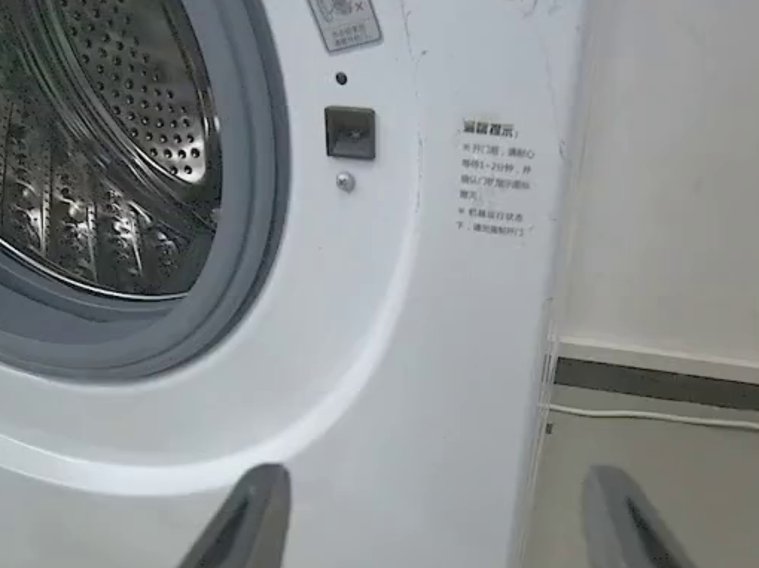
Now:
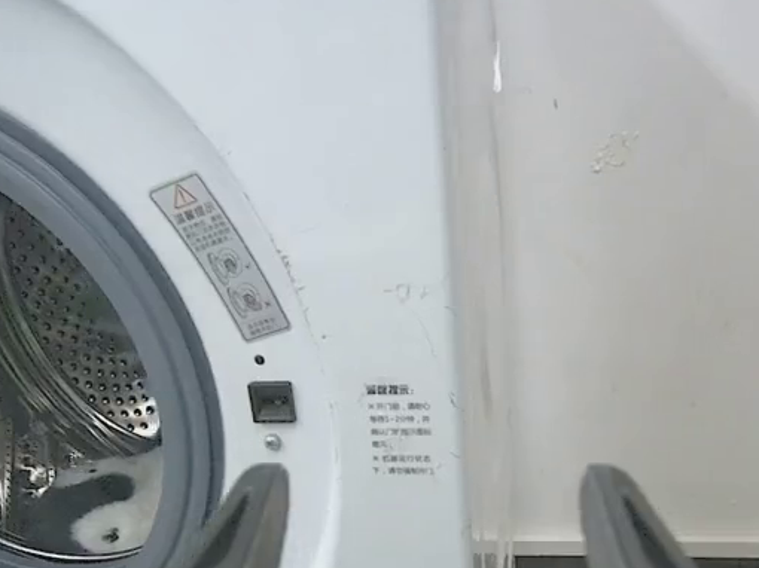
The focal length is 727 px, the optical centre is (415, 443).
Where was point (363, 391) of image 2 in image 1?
[460, 128]
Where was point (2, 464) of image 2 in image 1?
[40, 193]
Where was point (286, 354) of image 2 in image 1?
[373, 74]
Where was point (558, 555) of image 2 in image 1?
[603, 362]
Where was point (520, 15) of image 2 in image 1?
out of view
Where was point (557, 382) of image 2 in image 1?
[636, 174]
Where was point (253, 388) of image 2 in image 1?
[330, 114]
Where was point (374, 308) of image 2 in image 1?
[488, 23]
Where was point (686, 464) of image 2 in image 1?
[755, 284]
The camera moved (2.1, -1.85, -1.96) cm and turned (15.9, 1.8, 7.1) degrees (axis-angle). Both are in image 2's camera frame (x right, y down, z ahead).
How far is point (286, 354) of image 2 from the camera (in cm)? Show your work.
In image 1: (373, 74)
Lens distortion: small
Corrected for the turn = (373, 74) rotated by (-15.9, -1.8, -7.1) degrees = (325, 309)
Disparity in y = 309 - 354 = -45 px
Pixels from centre = 309 - 443 = -134 px
Depth = (focal length × move down - pixels from centre × move ahead) / disparity = (727 × (-1.85) - (-134) × (-1.96)) / (-45) = (-1344.95 - 262.64) / (-45) = -1607.59 / (-45) = 35.7 cm
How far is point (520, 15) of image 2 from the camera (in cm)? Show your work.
In image 1: out of view, so can't triangulate
Estimated depth ≈ 73.8 cm
